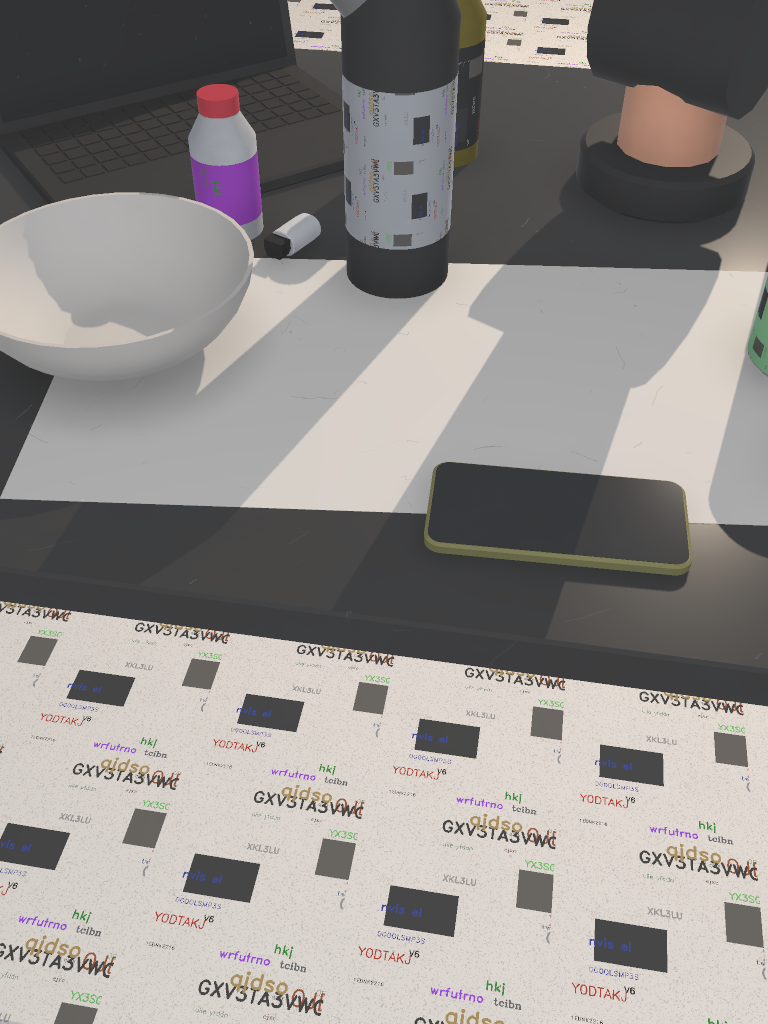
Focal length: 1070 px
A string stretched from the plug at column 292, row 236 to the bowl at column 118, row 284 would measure 5.3 inches.
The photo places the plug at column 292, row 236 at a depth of 31.6 inches.
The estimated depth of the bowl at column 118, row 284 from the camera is 30.3 inches.
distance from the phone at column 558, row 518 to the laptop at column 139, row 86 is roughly 25.2 inches
